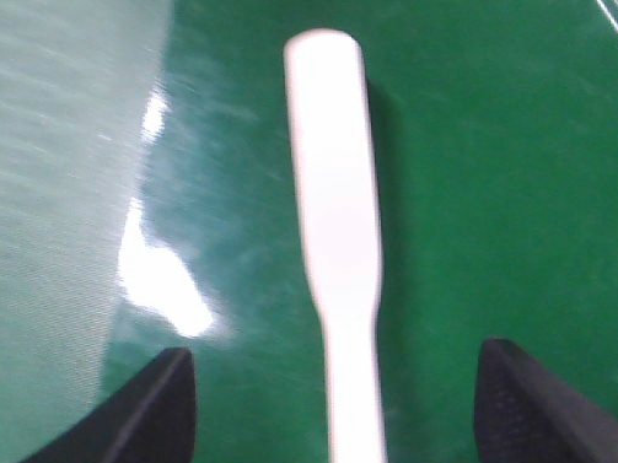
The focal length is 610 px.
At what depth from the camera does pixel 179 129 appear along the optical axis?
0.372 meters

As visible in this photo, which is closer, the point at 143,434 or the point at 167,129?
the point at 143,434

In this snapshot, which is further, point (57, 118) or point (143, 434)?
point (57, 118)

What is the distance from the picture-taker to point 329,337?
0.291 m

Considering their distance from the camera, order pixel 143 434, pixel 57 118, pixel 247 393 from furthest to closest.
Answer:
pixel 57 118, pixel 247 393, pixel 143 434

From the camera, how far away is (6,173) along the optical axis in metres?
0.369

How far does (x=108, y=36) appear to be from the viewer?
382 mm

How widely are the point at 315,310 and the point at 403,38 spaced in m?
0.176

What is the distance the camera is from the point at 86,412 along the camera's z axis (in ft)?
1.147

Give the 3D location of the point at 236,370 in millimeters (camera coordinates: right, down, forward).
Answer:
(-41, 80, 350)

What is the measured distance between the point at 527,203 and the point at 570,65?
9.1 cm

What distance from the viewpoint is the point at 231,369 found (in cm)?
35.0

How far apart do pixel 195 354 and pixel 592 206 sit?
248 mm

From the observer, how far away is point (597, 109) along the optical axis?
0.366 metres

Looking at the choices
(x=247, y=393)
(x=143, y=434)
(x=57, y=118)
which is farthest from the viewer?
(x=57, y=118)

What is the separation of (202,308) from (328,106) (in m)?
0.138

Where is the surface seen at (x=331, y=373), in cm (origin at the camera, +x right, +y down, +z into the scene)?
(1.0, 6.7, 28.6)

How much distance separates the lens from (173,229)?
36.4 centimetres

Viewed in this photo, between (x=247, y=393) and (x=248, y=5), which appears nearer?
(x=247, y=393)

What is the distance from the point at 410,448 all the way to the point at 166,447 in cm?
26.5

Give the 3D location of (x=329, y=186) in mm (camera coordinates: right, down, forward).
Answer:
(11, -23, 305)

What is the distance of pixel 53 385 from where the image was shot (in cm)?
35.2

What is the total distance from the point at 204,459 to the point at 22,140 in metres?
0.215
